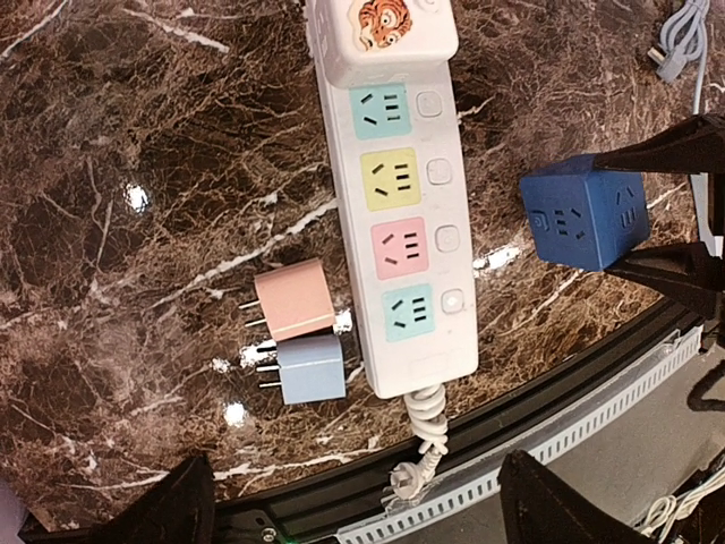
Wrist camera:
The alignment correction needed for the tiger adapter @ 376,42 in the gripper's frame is 1 cm to the right and 12 cm up.
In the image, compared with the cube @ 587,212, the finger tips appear lower.
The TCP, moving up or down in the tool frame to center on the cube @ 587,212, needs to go 4 cm up.
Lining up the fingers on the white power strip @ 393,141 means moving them 2 cm to the right and 7 cm up.
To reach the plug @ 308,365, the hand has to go left.
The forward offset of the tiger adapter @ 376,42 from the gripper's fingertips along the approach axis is 11 cm.
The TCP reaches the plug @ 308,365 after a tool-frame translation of 3 cm to the left, 6 cm down and 13 cm forward.
